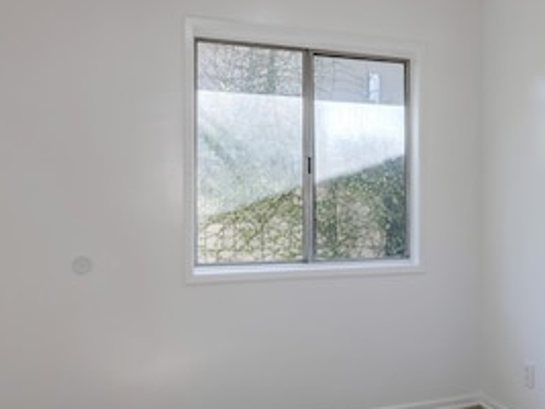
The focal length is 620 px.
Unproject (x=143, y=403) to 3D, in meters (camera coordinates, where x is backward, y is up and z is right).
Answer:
(-3.36, -1.03, -0.63)

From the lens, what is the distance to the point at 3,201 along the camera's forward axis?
10.7 ft

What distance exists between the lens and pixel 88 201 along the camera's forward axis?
131 inches

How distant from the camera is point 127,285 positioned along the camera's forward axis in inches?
132

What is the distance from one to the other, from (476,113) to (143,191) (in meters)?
2.00

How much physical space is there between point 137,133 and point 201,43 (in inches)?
25.0

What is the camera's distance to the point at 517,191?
3.30 metres

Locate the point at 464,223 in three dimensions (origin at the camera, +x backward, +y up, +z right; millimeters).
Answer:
(-3692, -120, 1200)

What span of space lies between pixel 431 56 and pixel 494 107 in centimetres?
50

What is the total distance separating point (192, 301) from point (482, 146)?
1943 mm

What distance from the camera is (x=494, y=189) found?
3.55 meters

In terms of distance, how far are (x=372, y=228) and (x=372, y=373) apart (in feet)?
2.87

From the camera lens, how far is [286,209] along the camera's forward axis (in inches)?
144

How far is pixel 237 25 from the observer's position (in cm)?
348

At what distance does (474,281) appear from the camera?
3699 millimetres

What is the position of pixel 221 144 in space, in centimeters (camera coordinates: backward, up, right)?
(-360, 33, -25)

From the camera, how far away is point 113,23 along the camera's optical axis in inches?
133

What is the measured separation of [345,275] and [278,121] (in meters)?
0.97
